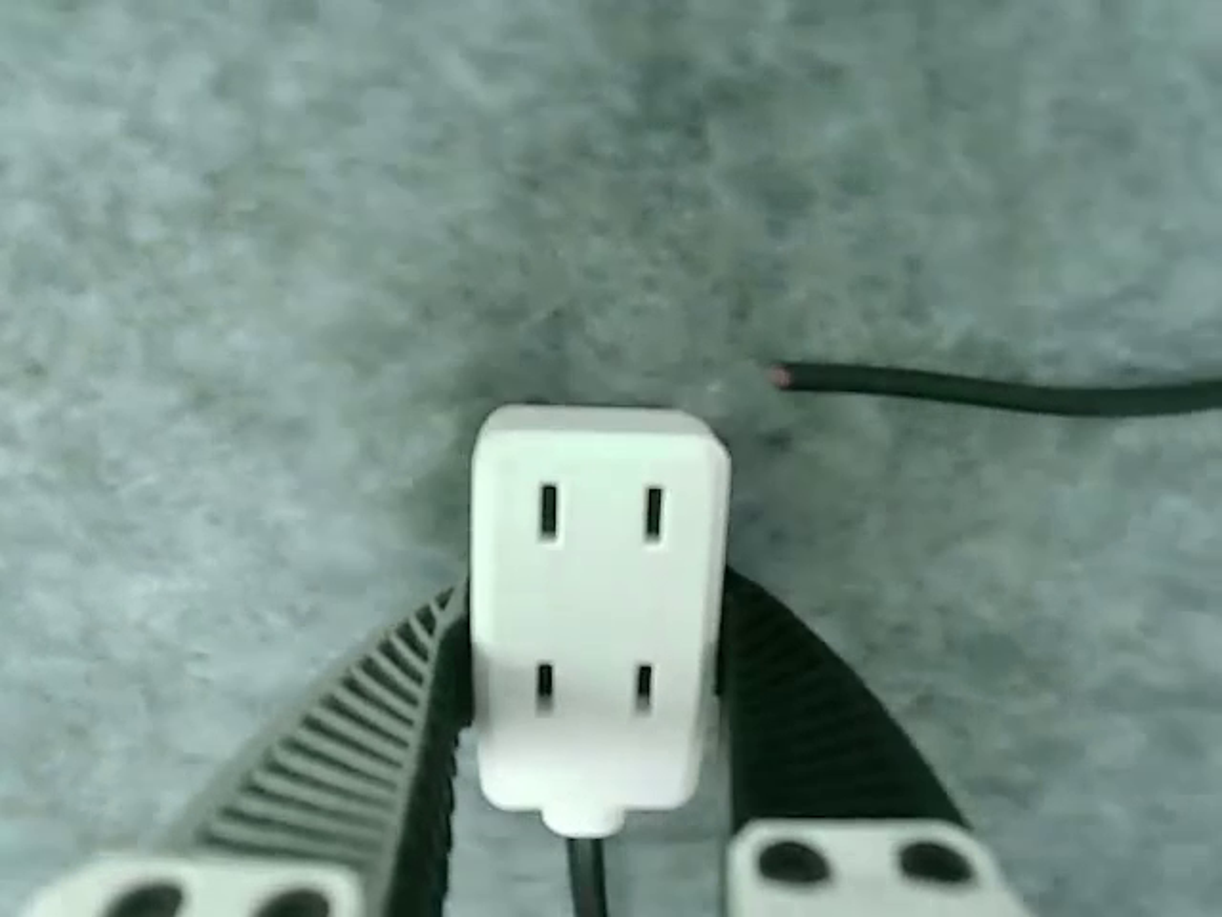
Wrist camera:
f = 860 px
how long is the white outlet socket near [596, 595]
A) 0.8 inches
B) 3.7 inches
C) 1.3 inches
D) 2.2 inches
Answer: D) 2.2 inches
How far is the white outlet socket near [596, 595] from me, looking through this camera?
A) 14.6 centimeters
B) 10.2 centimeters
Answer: B) 10.2 centimeters
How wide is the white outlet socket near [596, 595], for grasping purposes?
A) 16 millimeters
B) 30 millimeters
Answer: B) 30 millimeters
